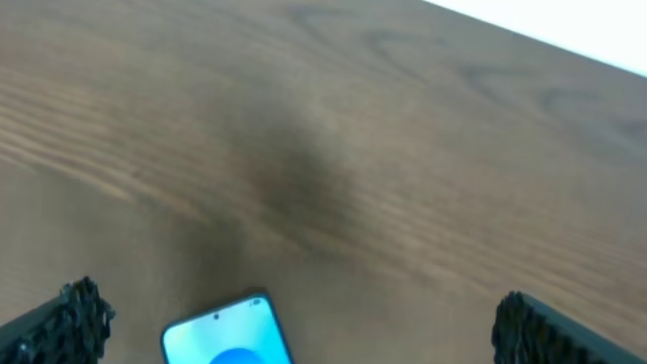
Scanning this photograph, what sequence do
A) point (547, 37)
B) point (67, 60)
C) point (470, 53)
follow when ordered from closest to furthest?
point (67, 60), point (470, 53), point (547, 37)

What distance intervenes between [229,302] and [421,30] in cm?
36.7

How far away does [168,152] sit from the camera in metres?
0.347

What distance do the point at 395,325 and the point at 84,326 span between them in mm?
269

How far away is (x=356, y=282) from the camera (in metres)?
0.339

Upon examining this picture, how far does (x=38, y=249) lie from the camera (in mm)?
288

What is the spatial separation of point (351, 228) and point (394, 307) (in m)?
0.069

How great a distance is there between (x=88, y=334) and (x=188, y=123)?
0.287 m

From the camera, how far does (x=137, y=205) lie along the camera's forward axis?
1.052ft

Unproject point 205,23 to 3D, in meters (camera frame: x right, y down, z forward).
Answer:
(-0.117, -0.156, 0.421)

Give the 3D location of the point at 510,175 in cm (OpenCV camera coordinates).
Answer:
(17.9, -0.7, 43.0)

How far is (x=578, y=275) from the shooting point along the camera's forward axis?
0.395 meters

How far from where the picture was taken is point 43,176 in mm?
311

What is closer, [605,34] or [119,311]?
[119,311]

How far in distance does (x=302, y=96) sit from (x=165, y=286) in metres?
0.207

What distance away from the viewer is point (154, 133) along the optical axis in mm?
351

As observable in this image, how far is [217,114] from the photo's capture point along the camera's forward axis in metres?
0.376

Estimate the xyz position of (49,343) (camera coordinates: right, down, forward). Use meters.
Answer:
(-0.052, 0.031, 0.081)

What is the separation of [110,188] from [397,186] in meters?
0.234

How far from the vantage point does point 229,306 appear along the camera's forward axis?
0.970 ft

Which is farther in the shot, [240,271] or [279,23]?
[279,23]

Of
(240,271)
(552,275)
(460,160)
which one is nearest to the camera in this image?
(240,271)

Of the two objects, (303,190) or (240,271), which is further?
(303,190)
